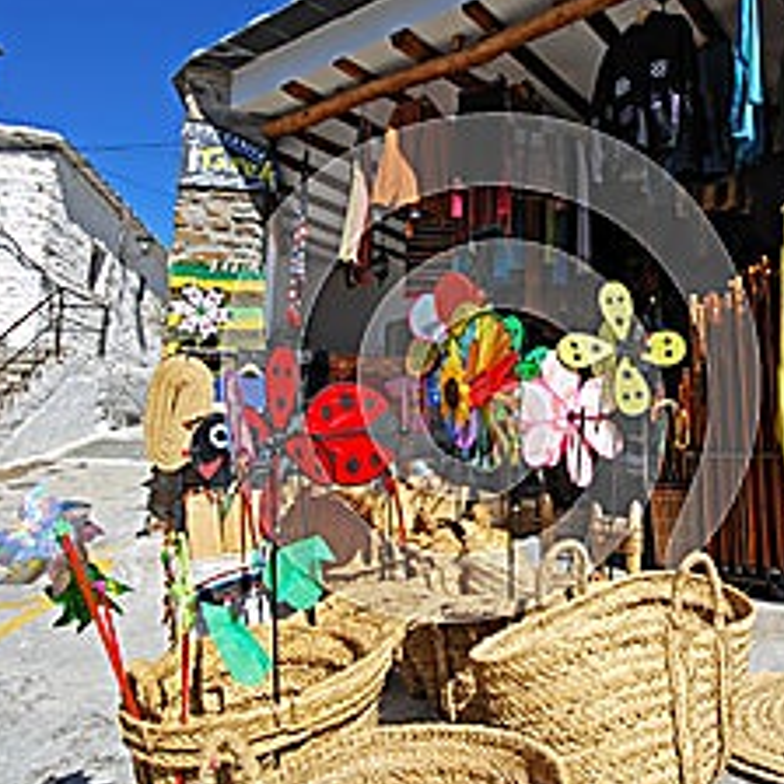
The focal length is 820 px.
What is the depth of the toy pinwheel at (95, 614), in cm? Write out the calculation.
Edges: (65, 527), (139, 717)
True size: about 39.5 cm
Apparent size = sqrt((139 - 65)^2 + (717 - 527)^2) = 204 px
Distance from the camera = focal length * true size / apparent size = 820 * 39.5 / 204 = 158.8 cm
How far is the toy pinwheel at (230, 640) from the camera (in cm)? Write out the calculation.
Edges: (203, 603), (262, 686)
True size: about 18.3 cm
Apparent size = sqrt((262 - 203)^2 + (686 - 603)^2) = 102 px
Distance from the camera = focal length * true size / apparent size = 820 * 18.3 / 102 = 147.1 cm
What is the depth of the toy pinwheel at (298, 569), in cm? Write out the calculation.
Edges: (298, 539), (298, 612)
True size: about 15.2 cm
Apparent size = 612 - 539 = 73 px
Distance from the camera = focal length * true size / apparent size = 820 * 15.2 / 73 = 170.7 cm
